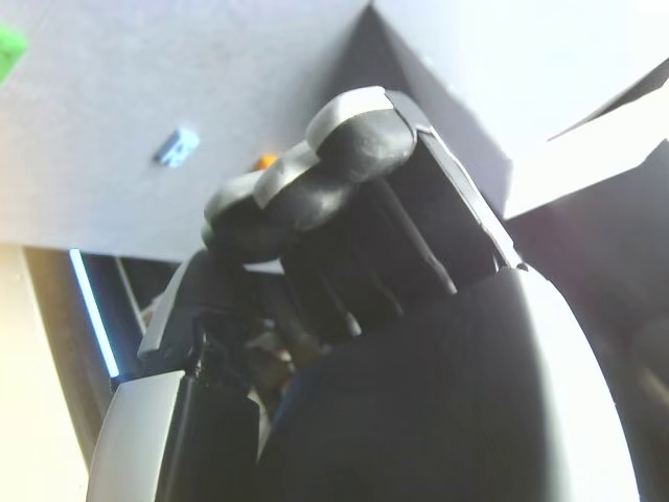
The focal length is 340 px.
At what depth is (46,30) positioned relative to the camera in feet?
0.583

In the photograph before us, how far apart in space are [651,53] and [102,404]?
657 mm

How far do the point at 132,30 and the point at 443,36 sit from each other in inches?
7.64

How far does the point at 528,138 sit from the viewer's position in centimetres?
20.1

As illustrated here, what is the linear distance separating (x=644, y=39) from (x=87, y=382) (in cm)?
66.4

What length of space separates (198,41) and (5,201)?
18.8cm

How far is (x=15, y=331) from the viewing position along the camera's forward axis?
0.431 metres

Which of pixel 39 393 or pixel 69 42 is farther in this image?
pixel 39 393

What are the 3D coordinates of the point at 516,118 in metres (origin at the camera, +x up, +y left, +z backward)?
(0.089, -0.095, -0.205)

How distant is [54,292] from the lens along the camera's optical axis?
0.499m

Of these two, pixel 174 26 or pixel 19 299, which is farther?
pixel 19 299

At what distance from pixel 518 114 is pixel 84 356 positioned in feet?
1.968

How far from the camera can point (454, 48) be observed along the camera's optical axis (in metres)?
0.227

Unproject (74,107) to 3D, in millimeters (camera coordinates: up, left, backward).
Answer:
(104, 184, -219)

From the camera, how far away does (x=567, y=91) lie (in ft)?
0.642

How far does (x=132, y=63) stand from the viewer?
21.4cm

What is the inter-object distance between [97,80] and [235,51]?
3.53 inches

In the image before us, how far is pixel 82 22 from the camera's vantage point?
183mm

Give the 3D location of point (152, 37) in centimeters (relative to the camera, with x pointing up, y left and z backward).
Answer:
(14.1, 12.6, -20.7)

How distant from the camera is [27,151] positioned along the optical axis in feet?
0.744

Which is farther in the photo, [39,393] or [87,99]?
[39,393]
